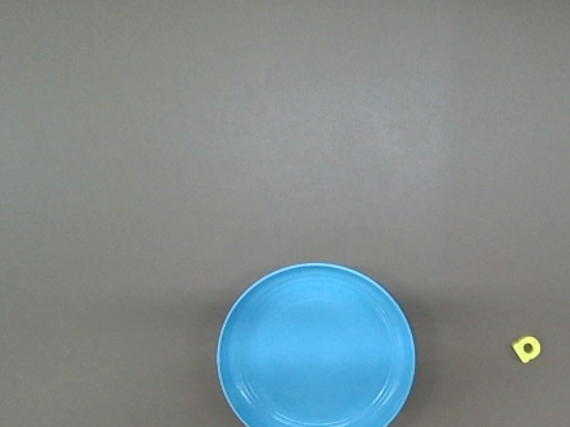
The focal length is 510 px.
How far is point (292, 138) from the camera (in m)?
0.505
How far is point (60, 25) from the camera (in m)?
0.489
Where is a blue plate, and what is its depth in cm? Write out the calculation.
Position in the image: (317, 343)
Endpoints: (218, 358), (414, 358)
Size in pixels = 414 − 218 = 196 px
True size ≈ 19.7 cm
Depth = focal length × true size / size in pixels = 510 × 19.7 / 196 = 51.3 cm
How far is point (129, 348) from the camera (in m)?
0.530
